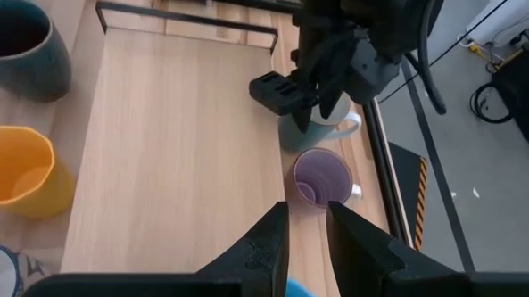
Question: Gripper needs to face the teal mug at (x=34, y=56). What's the shift across and up/down?
Answer: Roughly 0.303 meters to the left and 0.052 meters up.

Question: Where along the depth axis is the handle at (x=337, y=134), counting from the camera?
Answer: Close to 0.462 meters.

Question: How far must the jaws travel forward to reach the level of the teal mug at (x=34, y=56)?
Answer: Something like 0.263 meters.

Question: Determine if the ribbed lavender mug at (x=319, y=184) is positioned left of the end effector.
Answer: No.

Question: How far to the side of the end effector does the handle at (x=337, y=134) lie?
Answer: I'd say 0.074 meters to the right.

Question: fingertips to the ribbed lavender mug at (x=319, y=184), forward component along the tool axis only?
Answer: Something like 0.323 meters.

